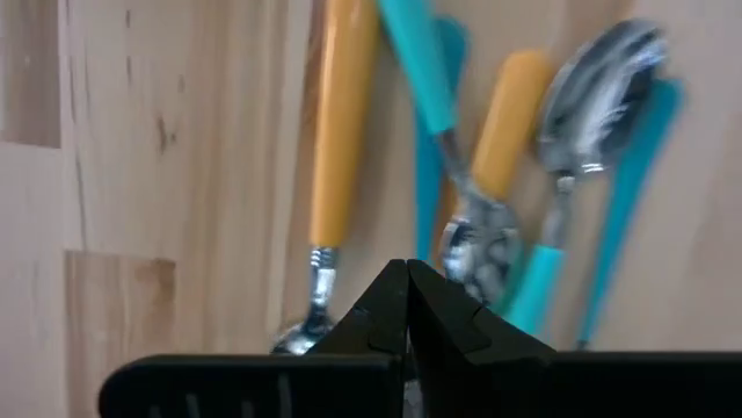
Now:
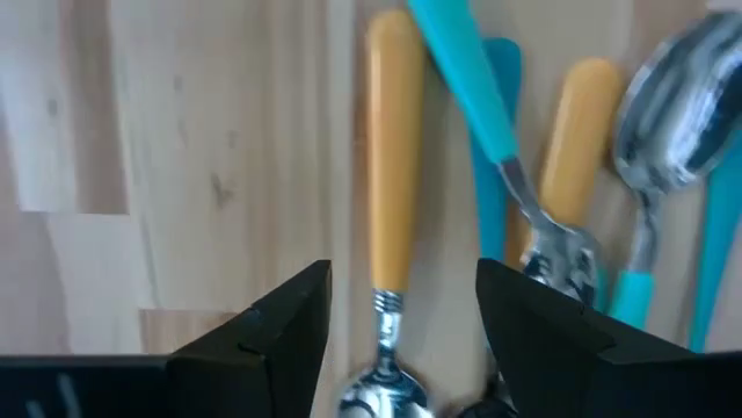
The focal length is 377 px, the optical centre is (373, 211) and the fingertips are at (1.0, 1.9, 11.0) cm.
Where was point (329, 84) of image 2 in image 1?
[286, 38]
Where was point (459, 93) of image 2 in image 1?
[406, 61]
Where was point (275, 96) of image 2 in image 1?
[230, 44]
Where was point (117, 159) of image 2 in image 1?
[55, 88]
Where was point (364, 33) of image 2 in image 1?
out of view
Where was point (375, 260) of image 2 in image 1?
[315, 217]
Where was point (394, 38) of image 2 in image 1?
[351, 2]
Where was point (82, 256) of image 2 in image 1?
[3, 187]
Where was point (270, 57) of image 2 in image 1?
[229, 5]
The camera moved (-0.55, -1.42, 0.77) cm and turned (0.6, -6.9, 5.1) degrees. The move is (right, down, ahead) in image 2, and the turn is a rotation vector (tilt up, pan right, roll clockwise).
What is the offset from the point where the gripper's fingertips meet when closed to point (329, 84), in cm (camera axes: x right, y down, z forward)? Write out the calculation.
In image 1: (286, 38)
Lens distortion: small
Without the rotation = (286, 38) rotated by (-0.6, 6.9, -5.1) degrees = (319, 53)
Disparity in y = 53 − 84 = -31 px
Pixels from centre = 53 − 211 = -158 px
Depth = (focal length × move down − pixels from centre × move ahead) ÷ disparity = (377 × (-1.42) − (-158) × 0.77) ÷ (-31) = (-535.34 − (-121.66)) ÷ (-31) = -413.68 ÷ (-31) = 13.3 cm
Right of the camera = (x − centre x) × depth ÷ focal length = (329 − 373) × 13.3 ÷ 377 = -1.6 cm
Down from the camera = (y − centre y) × depth ÷ focal length = (84 − 211) × 13.3 ÷ 377 = -4.5 cm
From the fingertips = (right, down, depth) − fingertips = (-1.6, -4.5, 13.3) − (1.0, 1.9, 11.0) = (-2.6, -6.4, 2.3) cm
Between the fingers? no
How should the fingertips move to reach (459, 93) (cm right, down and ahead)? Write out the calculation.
In image 1: (406, 61)
Lens distortion: small
Without the rotation = (406, 61) rotated by (-0.6, 6.9, -5.1) degrees = (439, 59)
Disparity in y = 59 − 93 = -34 px
Pixels from centre = 59 − 211 = -152 px
Depth = (focal length × move down − pixels from centre × move ahead) ÷ disparity = (377 × (-1.42) − (-152) × 0.77) ÷ (-34) = (-535.34 − (-117.04)) ÷ (-34) = -418.3 ÷ (-34) = 12.3 cm
Right of the camera = (x − centre x) × depth ÷ focal length = (459 − 373) × 12.3 ÷ 377 = 2.8 cm
Down from the camera = (y − centre y) × depth ÷ focal length = (93 − 211) × 12.3 ÷ 377 = -3.8 cm
From the fingertips = (right, down, depth) − fingertips = (2.8, -3.8, 12.3) − (1.0, 1.9, 11.0) = (1.8, -5.7, 1.3) cm
Between the fingers? no
